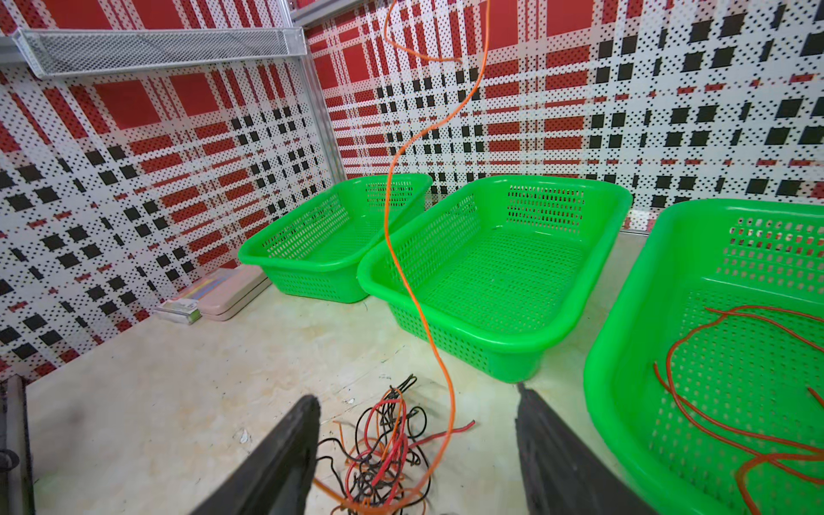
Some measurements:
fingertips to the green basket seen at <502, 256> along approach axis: 15.4 inches
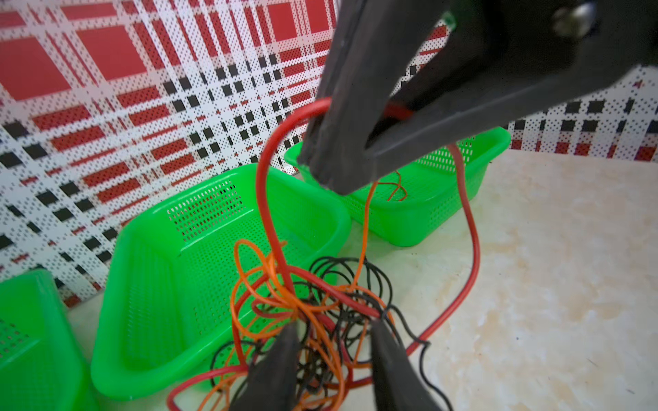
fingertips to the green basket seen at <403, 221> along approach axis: 7.5 inches
